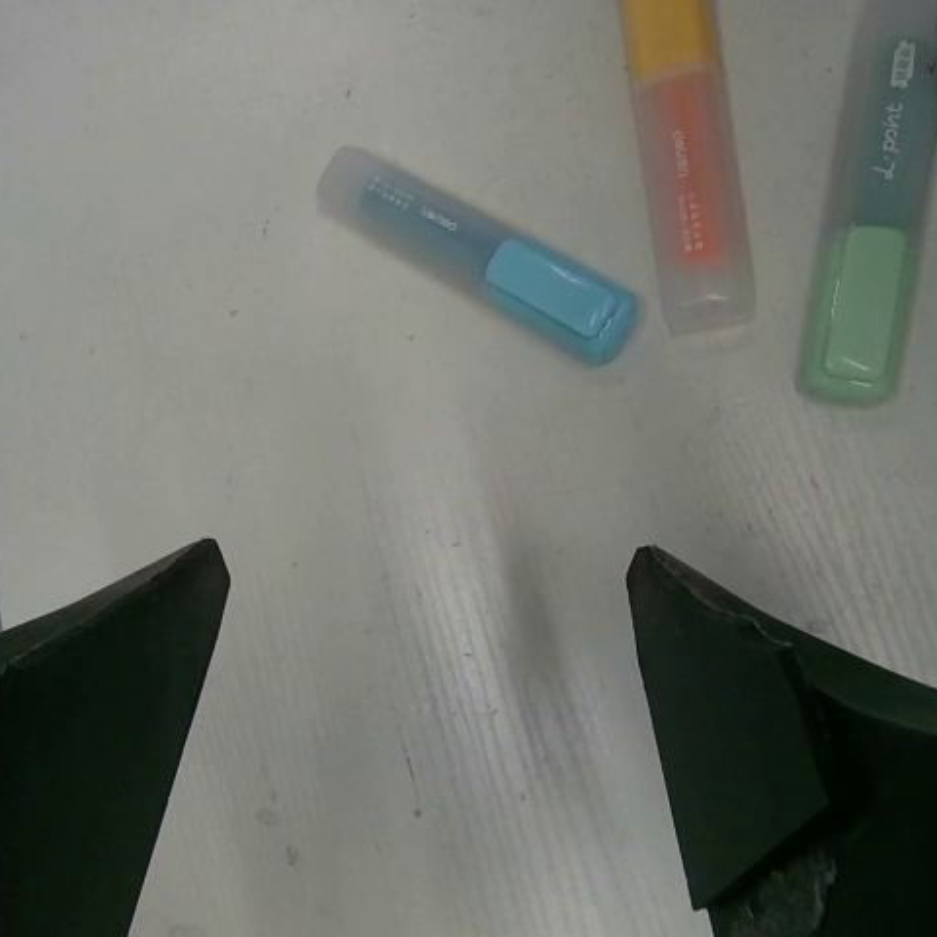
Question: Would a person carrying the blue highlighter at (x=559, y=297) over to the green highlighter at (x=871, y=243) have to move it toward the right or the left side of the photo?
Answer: right

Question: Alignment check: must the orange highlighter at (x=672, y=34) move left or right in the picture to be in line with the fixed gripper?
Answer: left

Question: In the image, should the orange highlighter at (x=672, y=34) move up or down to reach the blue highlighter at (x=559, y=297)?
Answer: down

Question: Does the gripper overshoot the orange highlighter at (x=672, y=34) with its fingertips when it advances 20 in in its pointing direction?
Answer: yep

